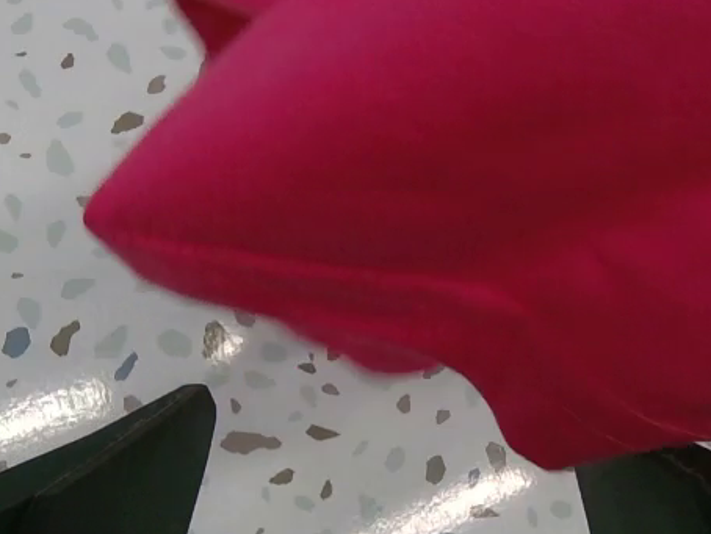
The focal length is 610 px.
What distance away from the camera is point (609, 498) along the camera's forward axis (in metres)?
0.111

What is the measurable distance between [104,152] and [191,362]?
128 millimetres

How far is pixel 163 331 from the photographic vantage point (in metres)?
0.341

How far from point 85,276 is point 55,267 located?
0.050ft

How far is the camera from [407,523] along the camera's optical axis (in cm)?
33.6

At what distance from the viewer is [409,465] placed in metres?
0.345

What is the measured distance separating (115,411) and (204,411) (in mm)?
204

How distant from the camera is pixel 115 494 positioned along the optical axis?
103 mm

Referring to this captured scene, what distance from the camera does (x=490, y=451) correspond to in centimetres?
35.5

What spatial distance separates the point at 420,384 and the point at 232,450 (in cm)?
11.1

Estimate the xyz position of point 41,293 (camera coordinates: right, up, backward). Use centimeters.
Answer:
(-16.2, -1.4, -33.4)

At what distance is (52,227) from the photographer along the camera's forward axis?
344mm

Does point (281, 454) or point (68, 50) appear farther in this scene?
point (68, 50)

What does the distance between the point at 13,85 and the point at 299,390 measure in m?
0.231

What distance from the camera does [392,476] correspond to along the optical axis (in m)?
0.342

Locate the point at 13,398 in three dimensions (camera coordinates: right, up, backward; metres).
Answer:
(-0.170, -0.066, -0.319)

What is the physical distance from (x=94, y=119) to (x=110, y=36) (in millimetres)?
54

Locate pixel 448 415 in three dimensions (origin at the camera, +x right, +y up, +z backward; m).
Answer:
(0.056, -0.089, -0.356)

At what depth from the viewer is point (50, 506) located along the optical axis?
8.6 cm
